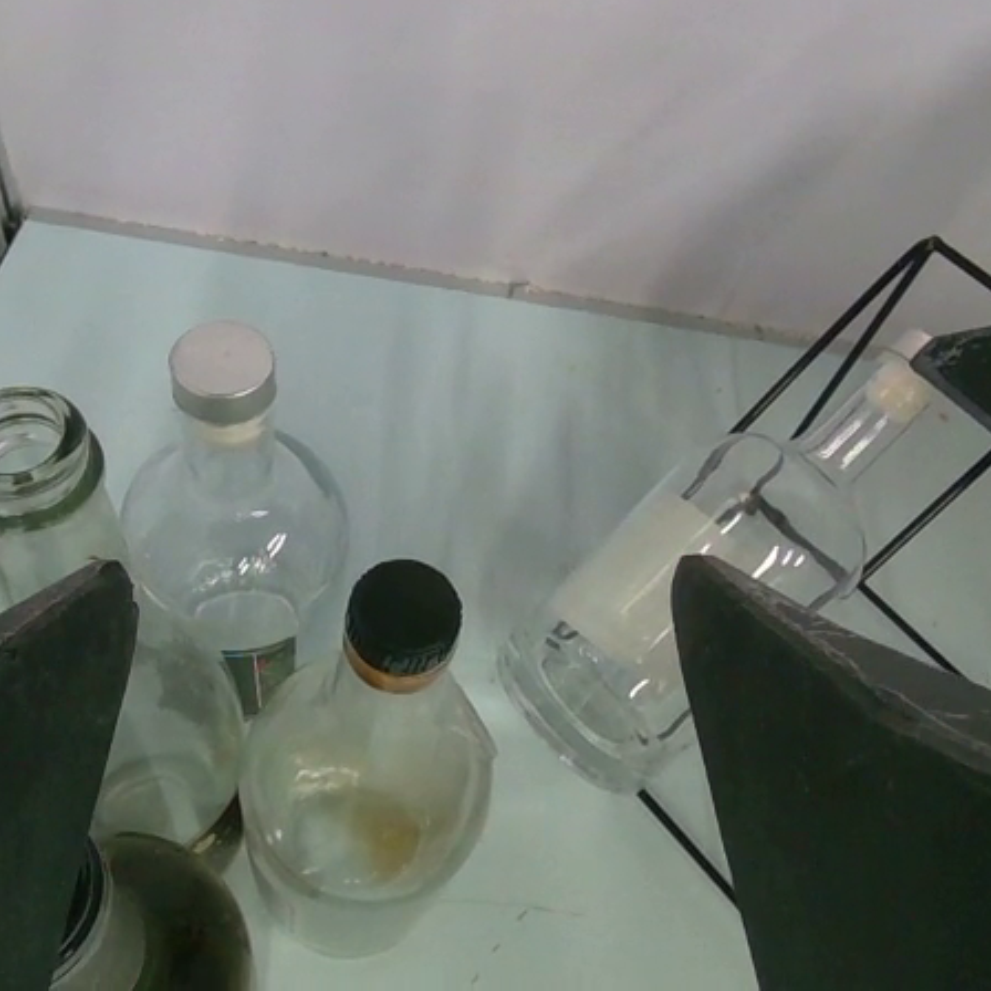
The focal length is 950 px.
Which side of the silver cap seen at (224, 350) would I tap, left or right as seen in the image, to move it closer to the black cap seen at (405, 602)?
left
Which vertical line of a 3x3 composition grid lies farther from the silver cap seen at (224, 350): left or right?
right
